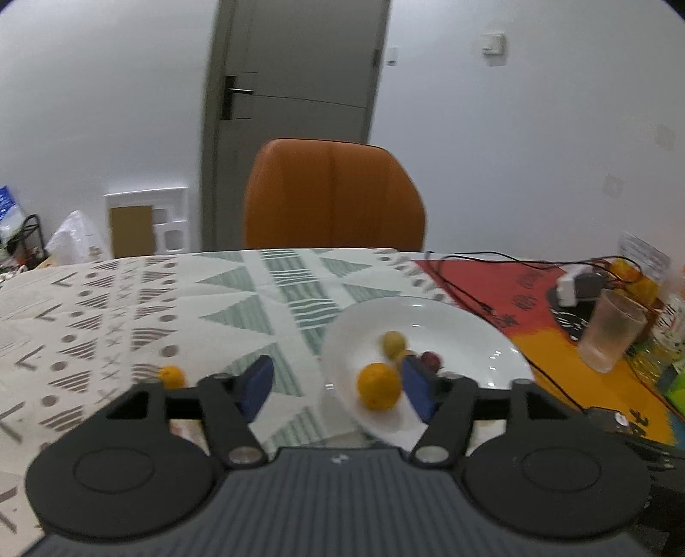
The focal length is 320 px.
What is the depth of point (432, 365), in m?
0.28
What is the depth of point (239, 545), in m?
0.04
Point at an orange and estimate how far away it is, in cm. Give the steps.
Pixel: (379, 384)
Edges: (379, 362), (379, 410)
Size in the image = 410 - 362 = 48 px
Real size ≈ 3.9 cm
Depth = focal length × real size / size in the image = 320 × 3.9 / 48 = 26.0 cm
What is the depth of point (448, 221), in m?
1.15
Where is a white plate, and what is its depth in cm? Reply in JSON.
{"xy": [472, 348], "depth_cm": 31.9}
